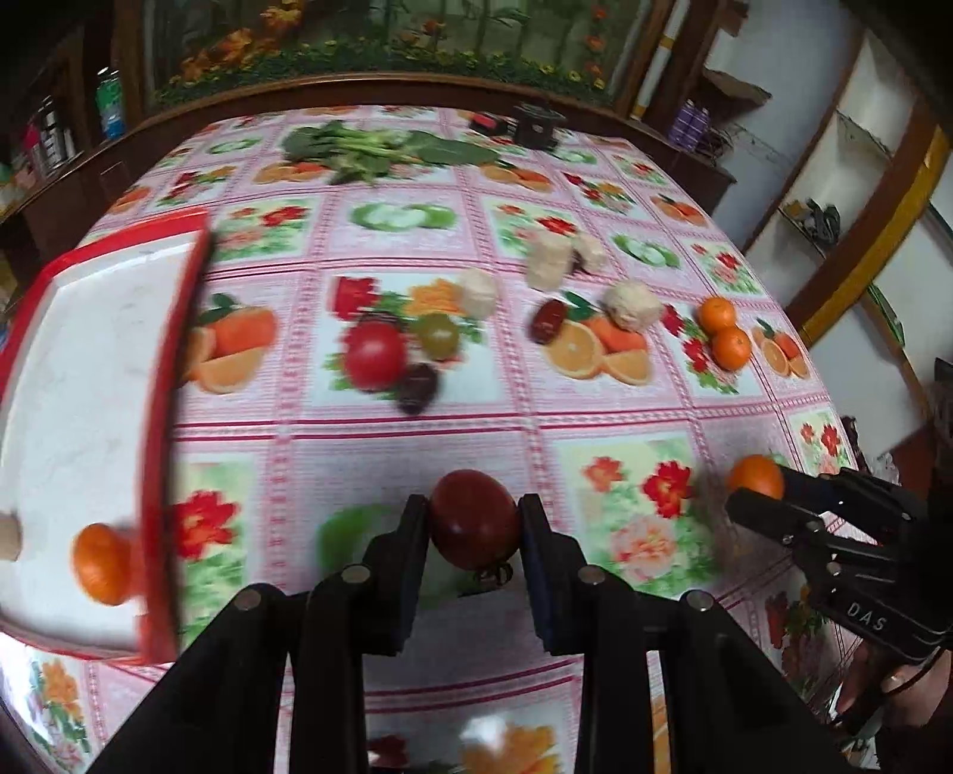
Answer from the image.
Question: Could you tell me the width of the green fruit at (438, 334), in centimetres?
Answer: 2.2 cm

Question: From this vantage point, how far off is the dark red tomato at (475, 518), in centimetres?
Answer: 10.3 cm

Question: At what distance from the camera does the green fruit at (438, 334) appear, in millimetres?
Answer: 181 mm

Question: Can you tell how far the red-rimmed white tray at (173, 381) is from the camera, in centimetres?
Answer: 15.2 cm

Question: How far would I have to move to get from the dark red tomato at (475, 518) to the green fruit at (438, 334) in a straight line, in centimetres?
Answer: 10.7 cm

